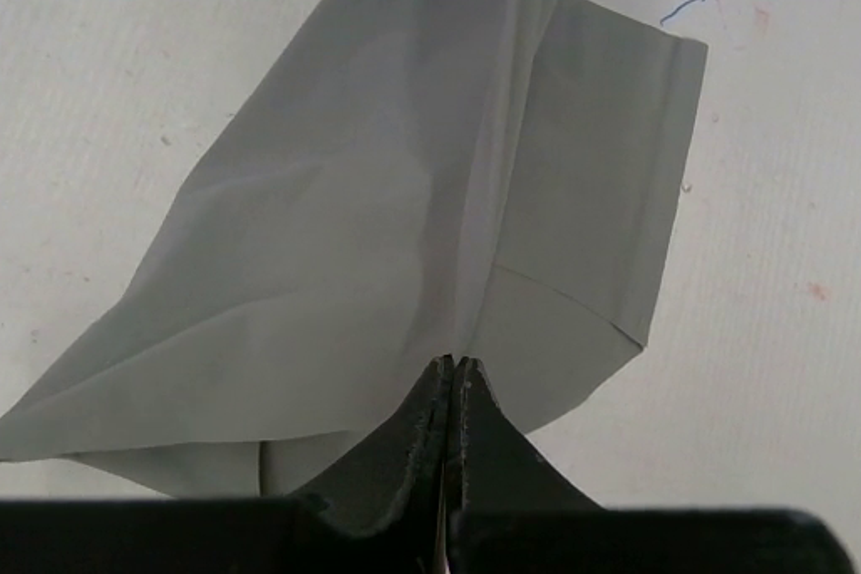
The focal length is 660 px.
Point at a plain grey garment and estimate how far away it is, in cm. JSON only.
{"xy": [319, 260], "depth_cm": 23.0}
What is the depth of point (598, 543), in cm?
3.2
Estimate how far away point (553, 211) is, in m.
0.250
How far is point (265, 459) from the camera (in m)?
0.222
